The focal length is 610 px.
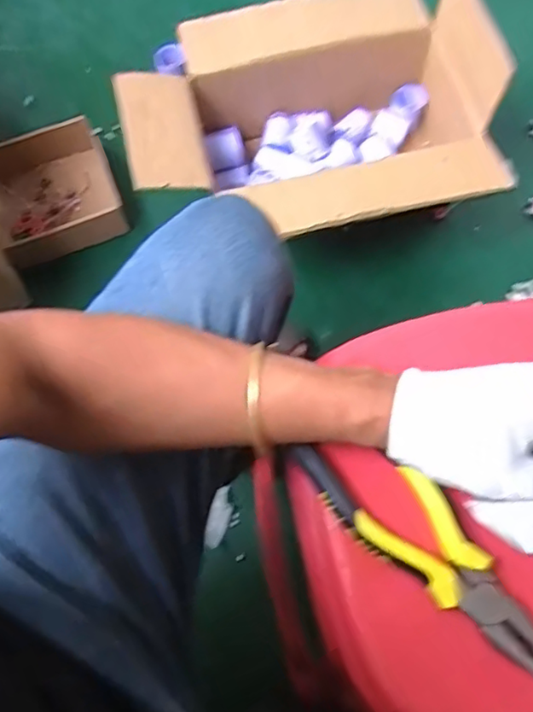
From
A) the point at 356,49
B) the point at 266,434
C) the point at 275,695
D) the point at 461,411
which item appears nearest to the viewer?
the point at 461,411

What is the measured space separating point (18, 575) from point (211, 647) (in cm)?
44.8

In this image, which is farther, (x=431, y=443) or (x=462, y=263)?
(x=462, y=263)

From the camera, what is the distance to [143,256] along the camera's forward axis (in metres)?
0.430

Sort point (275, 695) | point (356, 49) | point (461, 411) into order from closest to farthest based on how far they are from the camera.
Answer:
point (461, 411) < point (275, 695) < point (356, 49)

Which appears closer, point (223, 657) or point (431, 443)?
point (431, 443)

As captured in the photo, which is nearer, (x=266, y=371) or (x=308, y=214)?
(x=266, y=371)

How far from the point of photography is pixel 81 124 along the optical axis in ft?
3.227

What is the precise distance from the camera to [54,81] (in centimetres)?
107.4

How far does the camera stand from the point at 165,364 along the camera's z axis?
0.353 meters

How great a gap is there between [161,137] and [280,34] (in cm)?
23.5

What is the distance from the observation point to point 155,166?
81.6 centimetres

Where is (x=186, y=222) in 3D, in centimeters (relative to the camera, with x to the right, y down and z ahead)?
(-5.8, -9.6, 43.6)

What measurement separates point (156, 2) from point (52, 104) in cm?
30.4

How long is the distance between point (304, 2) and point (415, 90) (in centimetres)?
22.2

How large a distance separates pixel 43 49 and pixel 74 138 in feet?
0.986

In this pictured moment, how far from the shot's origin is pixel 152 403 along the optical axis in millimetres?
348

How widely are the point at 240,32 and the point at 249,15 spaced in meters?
0.031

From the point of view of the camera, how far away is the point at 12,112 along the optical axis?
3.501 ft

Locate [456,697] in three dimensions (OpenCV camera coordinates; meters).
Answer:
(0.114, 0.204, 0.371)

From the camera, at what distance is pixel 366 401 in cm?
35.4

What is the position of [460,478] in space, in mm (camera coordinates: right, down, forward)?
(108, 68, 341)

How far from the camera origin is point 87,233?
943 millimetres
